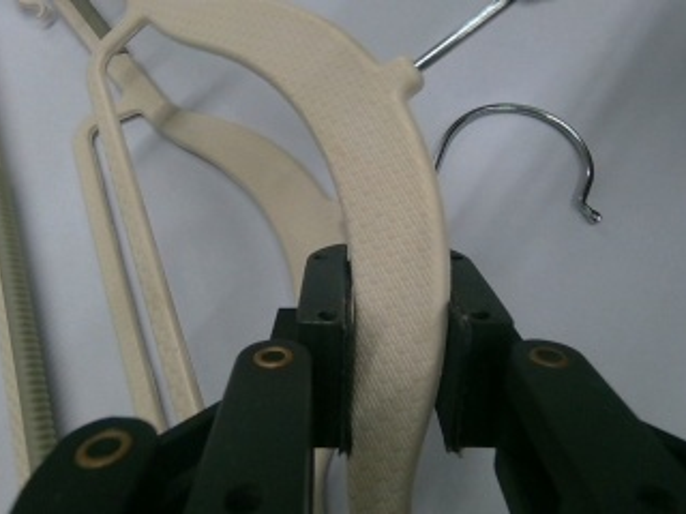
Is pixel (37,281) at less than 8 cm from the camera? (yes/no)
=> No.
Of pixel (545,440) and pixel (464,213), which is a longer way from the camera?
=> Pixel (464,213).
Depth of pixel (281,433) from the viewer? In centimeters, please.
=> About 5.2 cm.
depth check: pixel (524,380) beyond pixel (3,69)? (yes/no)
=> No.
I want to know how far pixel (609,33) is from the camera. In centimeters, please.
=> About 16.9 cm.
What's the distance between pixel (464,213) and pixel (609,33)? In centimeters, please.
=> About 9.5 cm.
